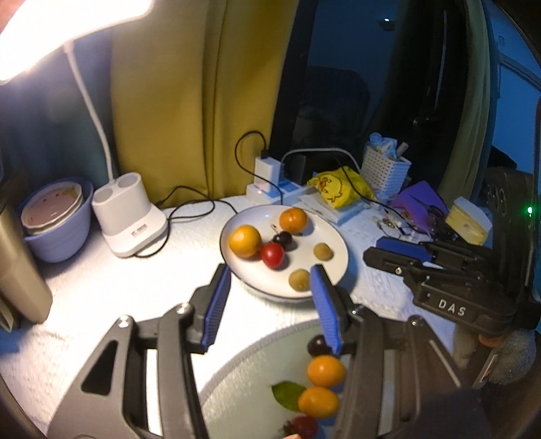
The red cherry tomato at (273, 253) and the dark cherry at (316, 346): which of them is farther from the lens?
red cherry tomato
